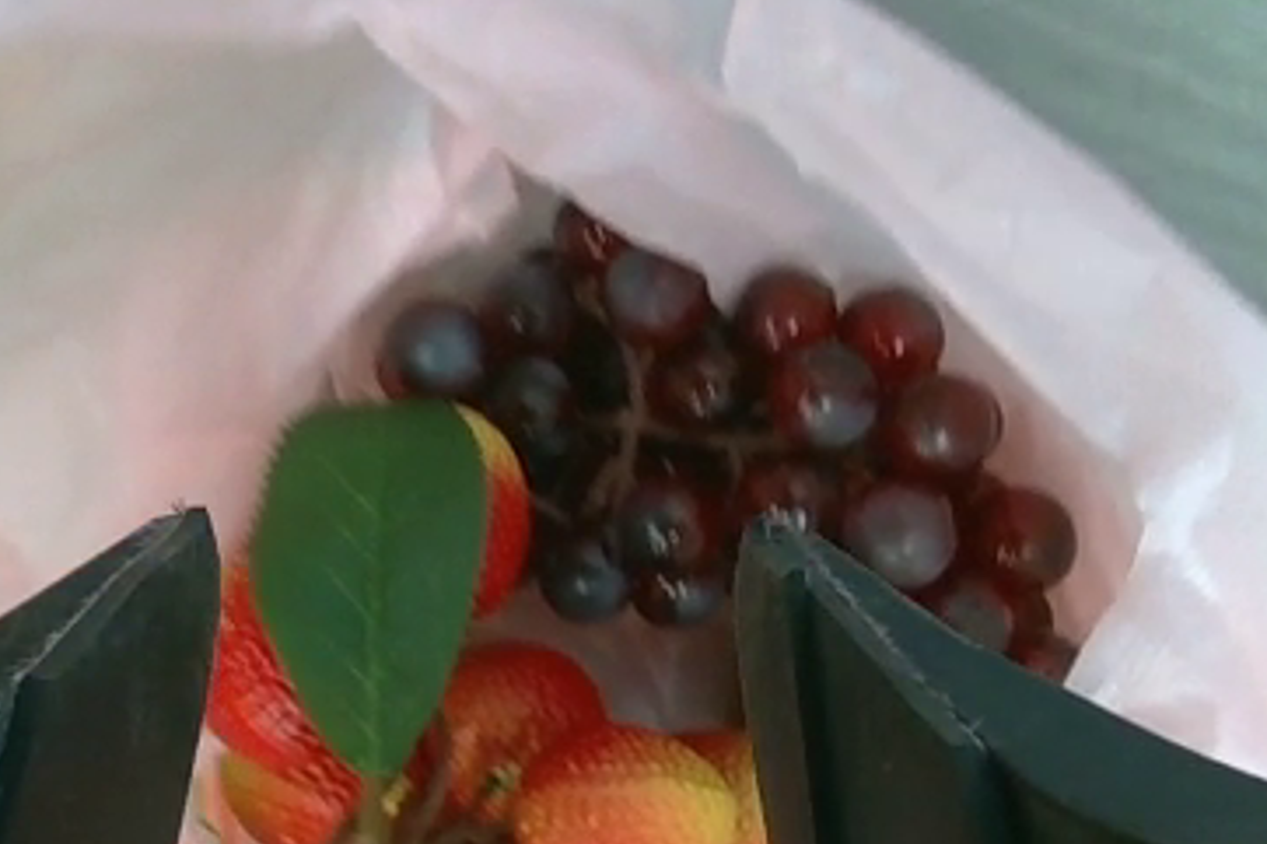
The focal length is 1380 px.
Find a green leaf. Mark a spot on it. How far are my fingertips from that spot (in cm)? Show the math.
Where the fingertips would meet: pixel (480, 563), depth ≈ 14.9 cm
Green leaf: pixel (372, 513), depth ≈ 24.1 cm
Forward = object depth - fingertip depth = 24.1 - 14.9 = 9.2 cm
Right of the fingertips ≈ -2.1 cm
Down from the fingertips ≈ 0.2 cm
Straight-line distance = √(forward² + right² + down²) = √(9.2² + (-2.1)² + 0.2²) = 9.4 cm
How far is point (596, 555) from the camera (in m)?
0.275
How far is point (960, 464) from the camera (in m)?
0.246
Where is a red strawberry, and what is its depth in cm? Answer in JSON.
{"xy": [621, 810], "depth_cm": 23.1}
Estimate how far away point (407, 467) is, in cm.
24.7
